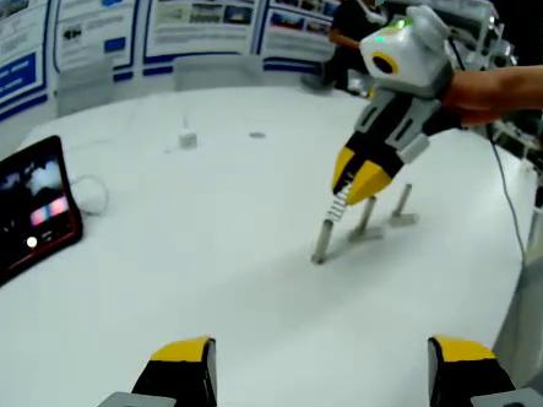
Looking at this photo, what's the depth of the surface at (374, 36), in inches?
7.2
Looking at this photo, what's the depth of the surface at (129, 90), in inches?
68.1
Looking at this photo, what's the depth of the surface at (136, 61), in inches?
63.9
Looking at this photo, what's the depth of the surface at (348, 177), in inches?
9.9
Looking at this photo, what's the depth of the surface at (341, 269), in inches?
11.3
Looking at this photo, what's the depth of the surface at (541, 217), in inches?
26.3
